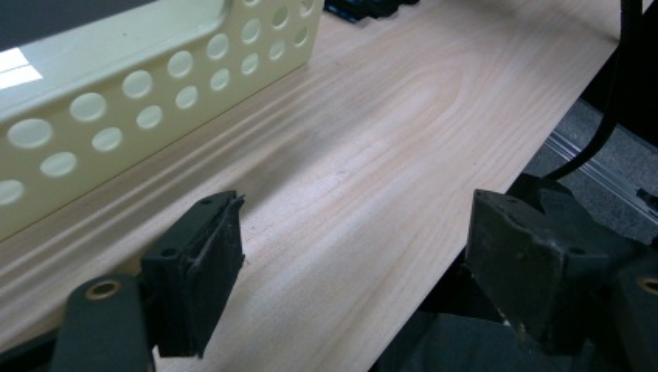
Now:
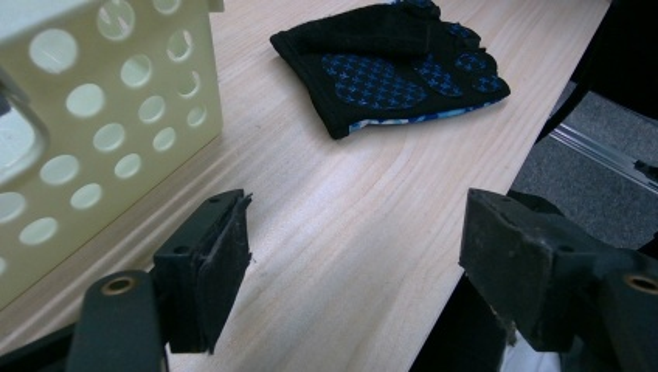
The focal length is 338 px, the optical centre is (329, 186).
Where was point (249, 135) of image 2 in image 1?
[329, 69]
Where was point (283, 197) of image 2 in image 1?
[357, 119]
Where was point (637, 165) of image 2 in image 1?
[639, 192]
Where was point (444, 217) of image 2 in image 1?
[488, 157]
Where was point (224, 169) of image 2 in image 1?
[309, 91]
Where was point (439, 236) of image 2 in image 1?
[483, 169]
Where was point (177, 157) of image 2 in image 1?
[276, 72]
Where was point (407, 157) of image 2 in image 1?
[459, 107]
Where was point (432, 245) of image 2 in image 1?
[477, 175]
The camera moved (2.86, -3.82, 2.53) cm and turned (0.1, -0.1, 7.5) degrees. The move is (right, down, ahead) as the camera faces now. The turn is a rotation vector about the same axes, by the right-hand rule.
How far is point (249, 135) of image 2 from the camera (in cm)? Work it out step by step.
In image 1: (329, 69)
Lens distortion: small
Without the rotation = (329, 69) rotated by (-0.1, 0.1, -7.5) degrees = (314, 71)
Disparity in x = 314 - 249 = 65 px
Pixels from centre = 314 - 329 = -15 px
Depth = (focal length * move right - pixels from centre * move ahead) / disparity = (338 * 2.86 - (-15) * 2.53) / 65 = (966.68 - (-37.95)) / 65 = 1004.63 / 65 = 15.5 cm
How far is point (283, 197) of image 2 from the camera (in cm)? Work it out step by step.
In image 1: (357, 119)
Lens distortion: small
Without the rotation = (357, 119) rotated by (-0.1, 0.1, -7.5) degrees = (349, 116)
Disparity in y = 116 - 197 = -81 px
Pixels from centre = 116 - 186 = -70 px
Depth = (focal length * move down - pixels from centre * move ahead) / disparity = (338 * (-3.82) - (-70) * 2.53) / (-81) = (-1291.16 - (-177.1)) / (-81) = -1114.06 / (-81) = 13.8 cm
